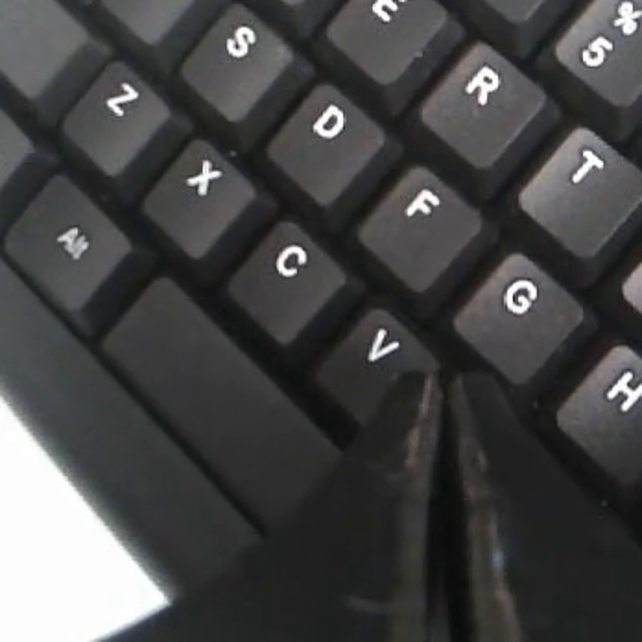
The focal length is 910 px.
For the jaws to reach the keyboard at (399, 30), they need to travel 1 cm left, 5 cm up and 3 cm forward.
